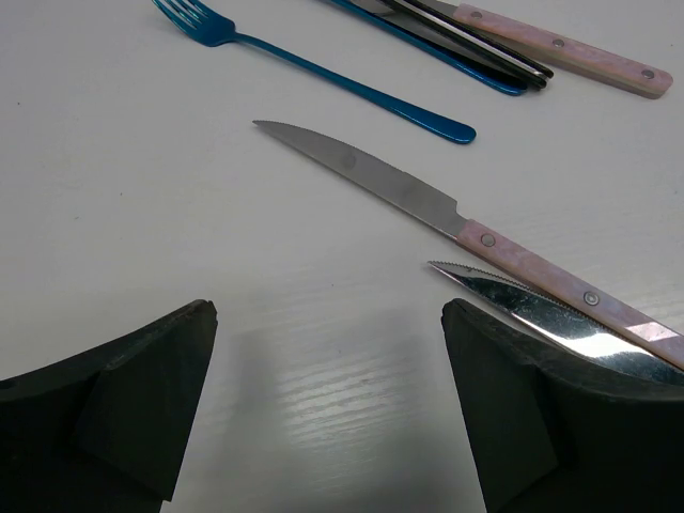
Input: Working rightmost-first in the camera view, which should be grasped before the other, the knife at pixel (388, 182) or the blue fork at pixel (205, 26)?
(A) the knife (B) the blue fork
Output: A
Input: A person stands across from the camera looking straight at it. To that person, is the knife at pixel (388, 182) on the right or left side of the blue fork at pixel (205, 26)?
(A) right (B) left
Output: B
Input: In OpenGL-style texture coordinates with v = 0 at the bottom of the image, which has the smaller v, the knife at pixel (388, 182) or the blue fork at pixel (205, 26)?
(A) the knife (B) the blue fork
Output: A
